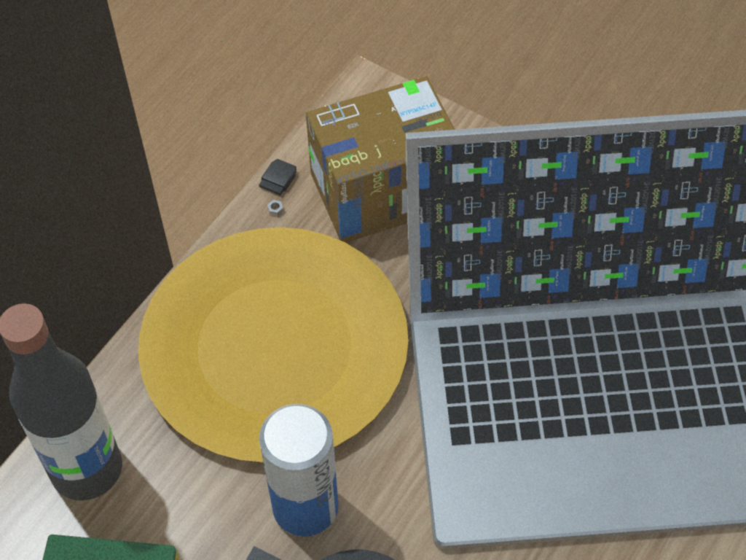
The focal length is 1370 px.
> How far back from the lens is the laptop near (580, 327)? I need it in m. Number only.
1.17
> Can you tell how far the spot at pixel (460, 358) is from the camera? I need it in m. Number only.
1.15
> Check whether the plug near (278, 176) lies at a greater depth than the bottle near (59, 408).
yes
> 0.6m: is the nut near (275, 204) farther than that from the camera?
yes
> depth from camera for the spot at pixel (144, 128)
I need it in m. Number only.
2.42
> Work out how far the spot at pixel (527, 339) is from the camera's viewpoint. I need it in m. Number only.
1.16
